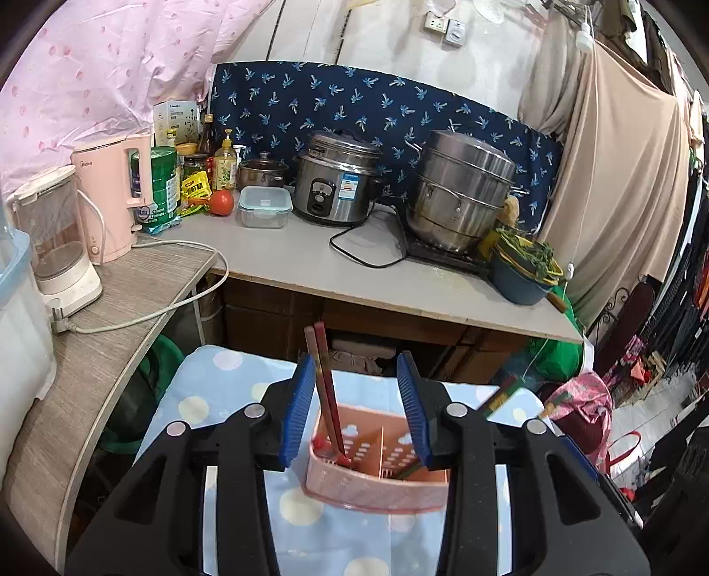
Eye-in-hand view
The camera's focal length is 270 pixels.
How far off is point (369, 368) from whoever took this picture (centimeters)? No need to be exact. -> Depth: 115cm.
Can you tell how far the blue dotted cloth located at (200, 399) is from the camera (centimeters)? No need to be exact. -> It's roughly 32cm from the lens.
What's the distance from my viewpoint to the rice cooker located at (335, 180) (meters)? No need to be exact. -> I'd say 0.70m.
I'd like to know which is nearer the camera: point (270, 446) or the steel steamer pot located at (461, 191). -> Point (270, 446).
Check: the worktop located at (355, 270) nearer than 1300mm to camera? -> yes
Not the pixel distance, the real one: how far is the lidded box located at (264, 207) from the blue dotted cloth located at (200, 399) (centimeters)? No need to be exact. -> 49cm
